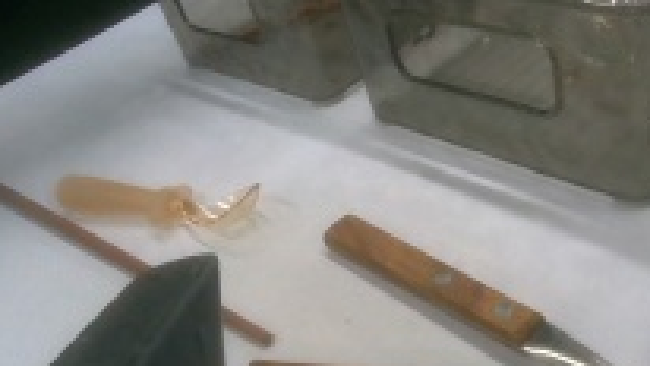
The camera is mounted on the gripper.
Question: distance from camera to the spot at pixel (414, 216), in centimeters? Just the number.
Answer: 27.7

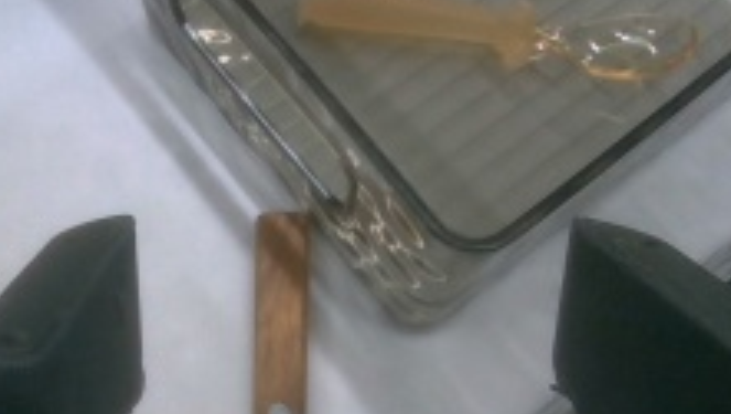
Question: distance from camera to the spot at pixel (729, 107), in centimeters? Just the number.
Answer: 25.9

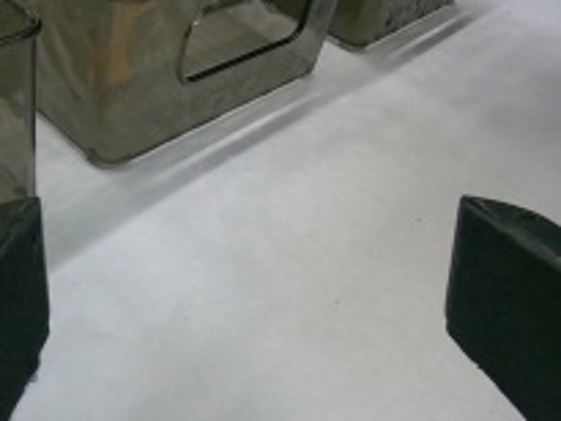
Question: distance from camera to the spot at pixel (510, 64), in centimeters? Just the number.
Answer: 40.3

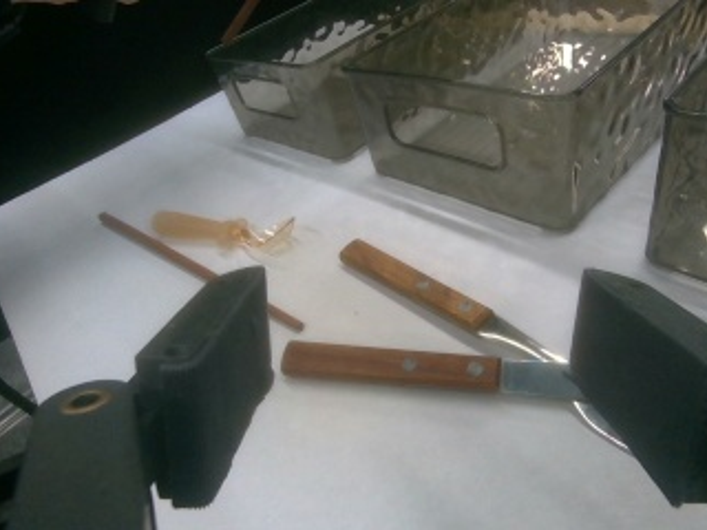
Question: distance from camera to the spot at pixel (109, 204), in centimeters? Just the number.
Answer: 42.6

